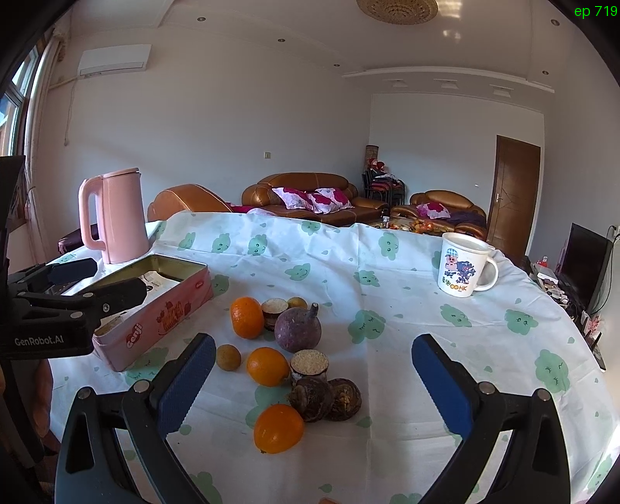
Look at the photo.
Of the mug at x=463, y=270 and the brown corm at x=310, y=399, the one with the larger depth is the mug.
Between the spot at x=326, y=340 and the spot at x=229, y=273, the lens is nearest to the spot at x=326, y=340.
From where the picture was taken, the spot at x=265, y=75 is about 2.33 m away.
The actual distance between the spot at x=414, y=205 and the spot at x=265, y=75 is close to 3.00 m.
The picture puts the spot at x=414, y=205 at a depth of 3.54 m.
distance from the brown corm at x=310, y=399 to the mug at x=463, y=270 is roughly 0.33 m
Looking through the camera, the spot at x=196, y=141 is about 2.11 m away.
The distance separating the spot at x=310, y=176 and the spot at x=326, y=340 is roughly 3.26 m.
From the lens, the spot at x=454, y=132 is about 3.18 m away.
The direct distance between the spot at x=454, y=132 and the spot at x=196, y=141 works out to 4.07 m.
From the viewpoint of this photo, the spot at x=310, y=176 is 3.23 m away.
